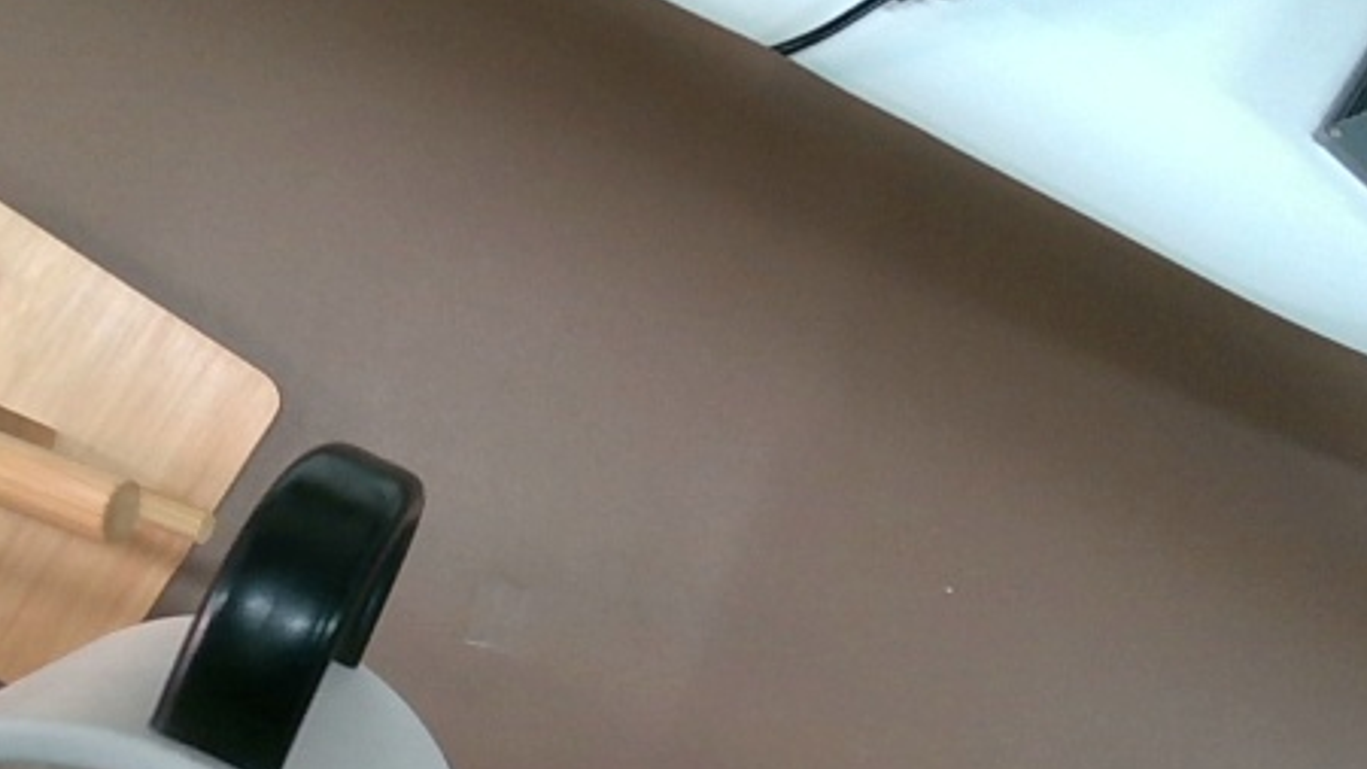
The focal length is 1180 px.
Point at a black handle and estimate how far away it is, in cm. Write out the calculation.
Location: (299, 591)
Opposite edges: (222, 762), (362, 451)
Size in pixels = √((362 − 222)² + (762 − 451)²) = 341 px
Physical size ≈ 3.8 cm
Depth = focal length × physical size ÷ size in pixels = 1180 × 3.8 ÷ 341 = 13.1 cm
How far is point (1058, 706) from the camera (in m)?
0.570
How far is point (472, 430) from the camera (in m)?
0.510
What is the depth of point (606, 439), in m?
0.522
